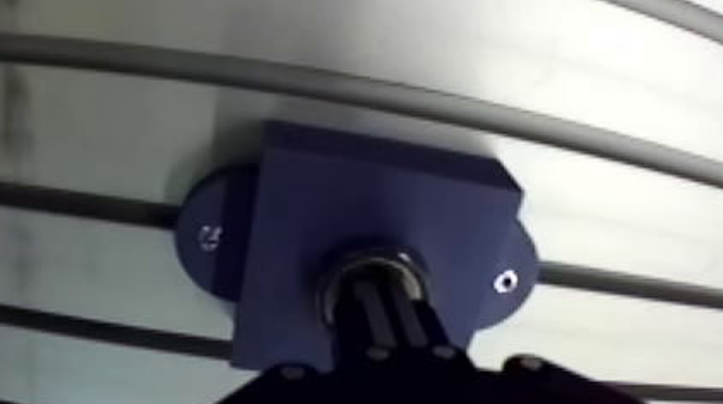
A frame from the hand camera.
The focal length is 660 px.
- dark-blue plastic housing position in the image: (352, 199)
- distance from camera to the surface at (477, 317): 20 cm
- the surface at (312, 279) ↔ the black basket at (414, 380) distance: not found
